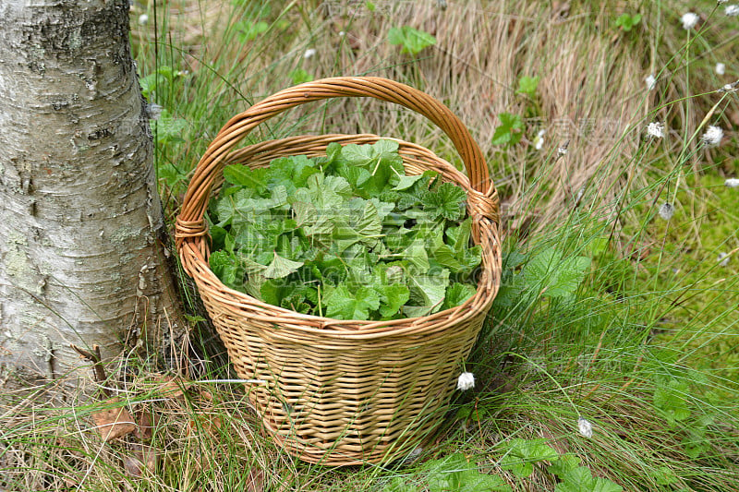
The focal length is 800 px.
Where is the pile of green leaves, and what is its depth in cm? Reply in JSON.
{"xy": [345, 234], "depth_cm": 88.3}
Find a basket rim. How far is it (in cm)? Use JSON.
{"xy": [357, 325], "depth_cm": 77.0}
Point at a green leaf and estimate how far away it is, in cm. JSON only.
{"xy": [555, 272], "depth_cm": 93.7}
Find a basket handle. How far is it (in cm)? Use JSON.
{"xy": [317, 93], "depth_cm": 82.7}
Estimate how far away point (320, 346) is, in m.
0.769
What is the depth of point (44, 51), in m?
0.760
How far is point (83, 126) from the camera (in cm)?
79.9
